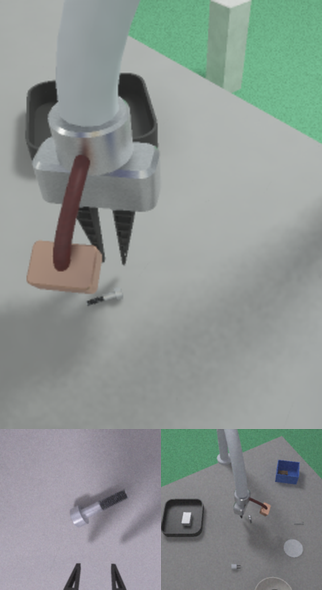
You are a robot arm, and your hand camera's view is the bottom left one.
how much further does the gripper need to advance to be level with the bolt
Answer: 8 millimetres
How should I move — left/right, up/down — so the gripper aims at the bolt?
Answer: 0 millimetres to the right; 45 millimetres up
